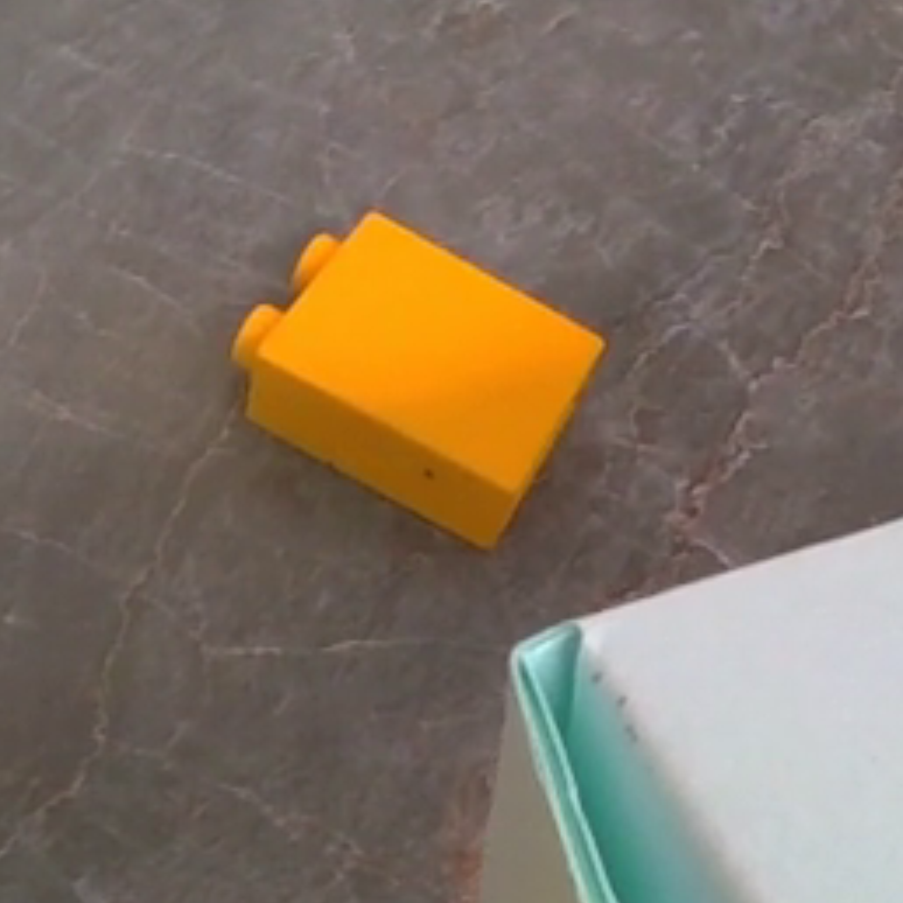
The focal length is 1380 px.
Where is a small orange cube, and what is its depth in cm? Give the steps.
Position in the image: (421, 376)
Edge pixels: (287, 302), (550, 449)
Size in pixels = √((550 - 287)² + (449 - 302)²) = 301 px
Physical size ≈ 4.0 cm
Distance = focal length × physical size / size in pixels = 1380 × 4.0 / 301 = 18.3 cm
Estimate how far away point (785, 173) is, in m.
0.251
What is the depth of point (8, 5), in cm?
21.0
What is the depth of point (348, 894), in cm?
16.3
